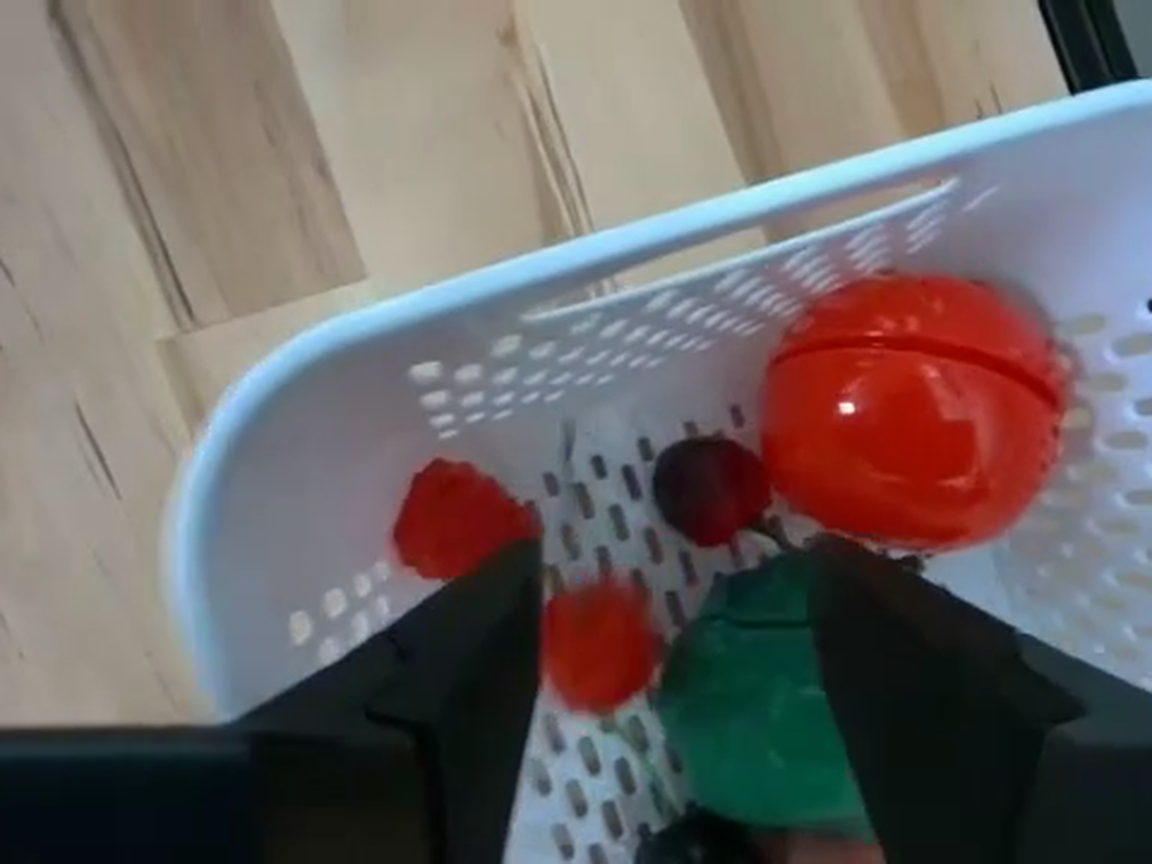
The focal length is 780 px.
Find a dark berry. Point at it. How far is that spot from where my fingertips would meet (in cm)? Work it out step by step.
Where the fingertips would meet: at (691, 575), depth ≈ 11.0 cm
Dark berry: at (704, 488), depth ≈ 15.7 cm
Forward = object depth - fingertip depth = 15.7 - 11.0 = 4.7 cm
Right of the fingertips ≈ 0.7 cm
Down from the fingertips ≈ -0.9 cm
Total distance = √(forward² + right² + down²) = √(4.7² + 0.7² + (-0.9)²) = 4.8 cm
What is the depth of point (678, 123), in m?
0.182
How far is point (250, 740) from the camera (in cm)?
3.4
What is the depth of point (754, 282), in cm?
11.8
